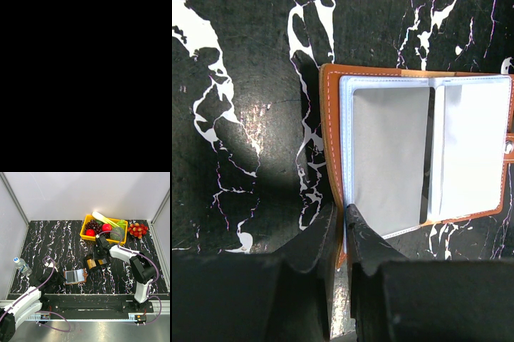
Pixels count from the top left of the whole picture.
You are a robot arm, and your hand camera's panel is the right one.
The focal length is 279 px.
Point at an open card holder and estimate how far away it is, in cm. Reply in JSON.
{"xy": [421, 150], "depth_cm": 16.4}
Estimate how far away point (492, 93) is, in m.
0.179
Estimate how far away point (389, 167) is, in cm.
15.6
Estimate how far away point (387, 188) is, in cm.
15.9
